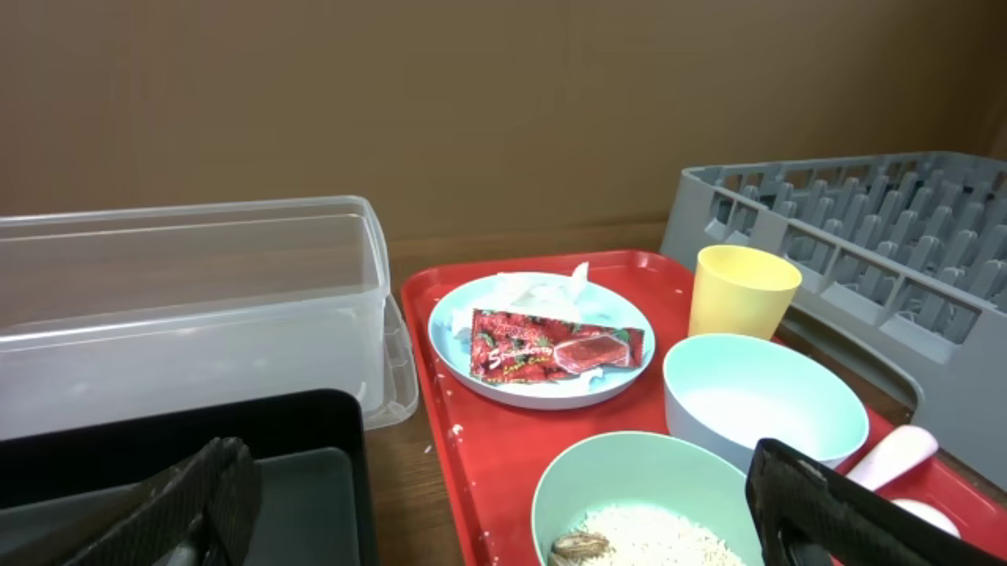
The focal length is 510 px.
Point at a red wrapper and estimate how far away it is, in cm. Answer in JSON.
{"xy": [529, 348], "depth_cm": 38.2}
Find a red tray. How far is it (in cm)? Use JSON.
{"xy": [501, 441], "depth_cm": 33.5}
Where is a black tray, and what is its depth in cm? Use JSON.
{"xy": [299, 430], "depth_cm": 31.3}
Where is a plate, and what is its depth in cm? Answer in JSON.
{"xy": [568, 393], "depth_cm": 36.8}
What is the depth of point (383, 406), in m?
0.346
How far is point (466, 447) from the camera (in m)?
0.330
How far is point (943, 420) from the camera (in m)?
0.347
